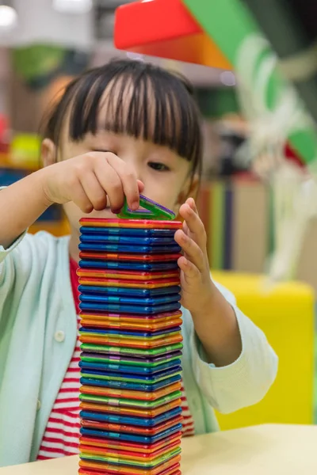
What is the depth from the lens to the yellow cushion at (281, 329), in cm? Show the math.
Edges: (262, 275), (266, 423)
Actual span across the view ~ 20.6 cm
Span in pixels = sqrt((266 - 262)**2 + (423 - 275)**2) = 148 px
Focal length ~ 1320 px
Distance = focal length * actual span / span in pixels = 1320 * 20.6 / 148 = 183.7 cm
